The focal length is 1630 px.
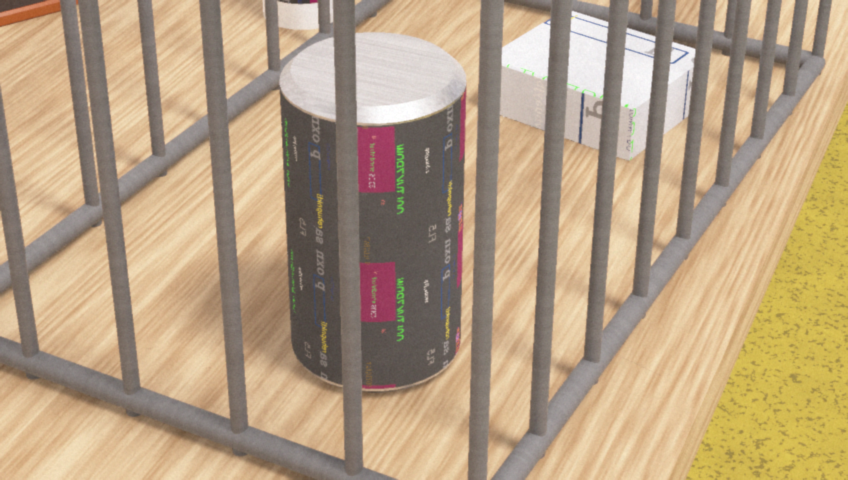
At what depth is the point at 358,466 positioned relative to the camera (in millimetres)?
559

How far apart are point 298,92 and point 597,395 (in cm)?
16.4

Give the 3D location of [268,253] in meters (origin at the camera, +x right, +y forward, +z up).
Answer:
(-0.066, 0.697, -0.006)

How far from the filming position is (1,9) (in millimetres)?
883

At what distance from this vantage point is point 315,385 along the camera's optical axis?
0.620 meters

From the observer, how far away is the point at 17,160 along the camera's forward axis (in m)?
0.762

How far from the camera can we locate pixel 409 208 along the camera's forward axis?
0.571 m

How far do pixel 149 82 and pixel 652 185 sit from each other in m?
0.237

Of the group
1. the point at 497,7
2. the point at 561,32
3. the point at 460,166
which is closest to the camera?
the point at 497,7

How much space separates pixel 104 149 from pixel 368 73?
96mm

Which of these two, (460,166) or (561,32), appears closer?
(561,32)

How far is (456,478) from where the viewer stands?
57.6cm

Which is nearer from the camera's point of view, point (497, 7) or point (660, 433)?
point (497, 7)

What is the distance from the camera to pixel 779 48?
84.3 cm

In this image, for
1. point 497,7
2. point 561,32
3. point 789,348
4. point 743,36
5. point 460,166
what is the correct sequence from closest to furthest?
point 497,7, point 561,32, point 460,166, point 743,36, point 789,348

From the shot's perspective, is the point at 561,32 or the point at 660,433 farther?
the point at 660,433

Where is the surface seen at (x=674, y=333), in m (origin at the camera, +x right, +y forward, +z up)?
(0.100, 0.650, -0.037)

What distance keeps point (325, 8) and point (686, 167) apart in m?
0.254

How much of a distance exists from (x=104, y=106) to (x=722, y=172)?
11.88 inches

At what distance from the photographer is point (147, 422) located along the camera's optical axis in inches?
23.66

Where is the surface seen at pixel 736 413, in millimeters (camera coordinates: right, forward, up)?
(361, 1887, -200)

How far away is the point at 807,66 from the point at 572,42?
122 mm

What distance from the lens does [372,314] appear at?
0.592 meters
